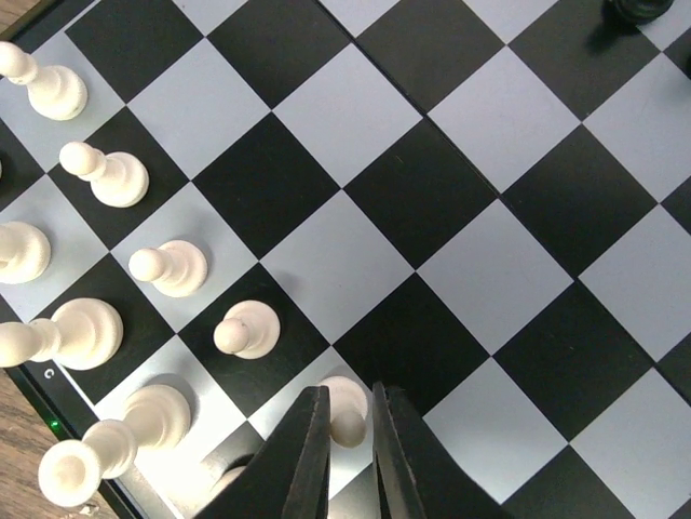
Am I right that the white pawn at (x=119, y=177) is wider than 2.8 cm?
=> nope
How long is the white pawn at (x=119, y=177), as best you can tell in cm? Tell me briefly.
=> About 2.3 cm, I think.
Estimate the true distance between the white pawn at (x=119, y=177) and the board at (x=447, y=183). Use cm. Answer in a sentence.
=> It comes to 9.1 cm.
